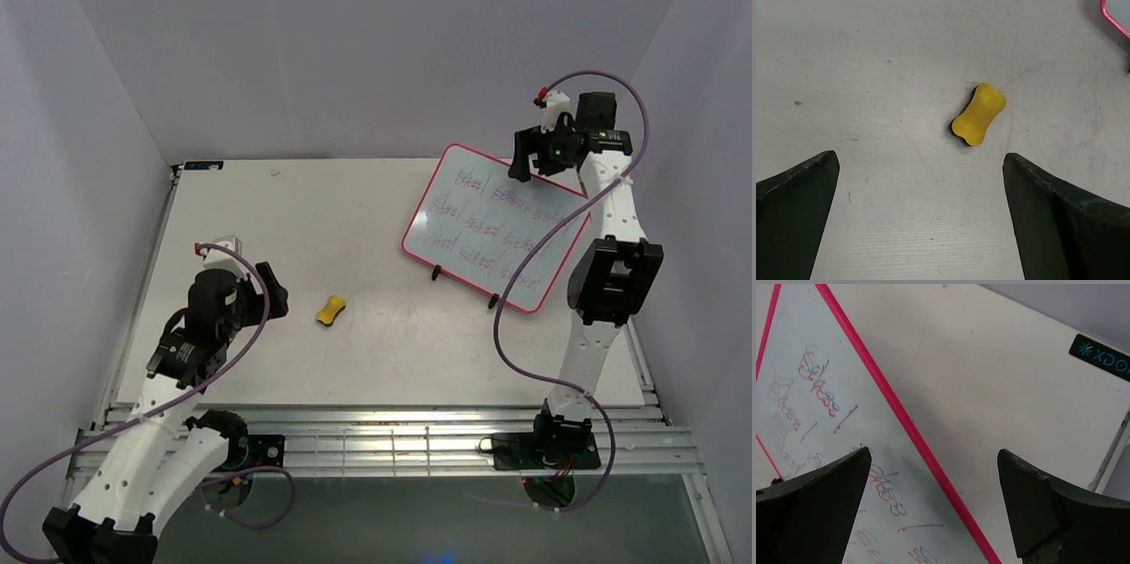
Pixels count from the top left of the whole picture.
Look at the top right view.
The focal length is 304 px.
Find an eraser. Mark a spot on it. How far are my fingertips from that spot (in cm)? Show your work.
Where the fingertips would meet: pixel (919, 159), depth: about 14.9 cm
Eraser: pixel (978, 114), depth: about 33.8 cm
Ahead = object depth - fingertip depth = 33.8 - 14.9 = 18.9 cm
Right of the fingertips: about 5.9 cm
Down from the fingertips: about -2.8 cm
Straight-line distance = sqrt(ahead^2 + right^2 + down^2) = sqrt(18.9^2 + 5.9^2 + (-2.8)^2) = 20.0 cm
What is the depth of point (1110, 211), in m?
0.076
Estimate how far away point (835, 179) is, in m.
0.152
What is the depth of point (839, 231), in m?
0.303
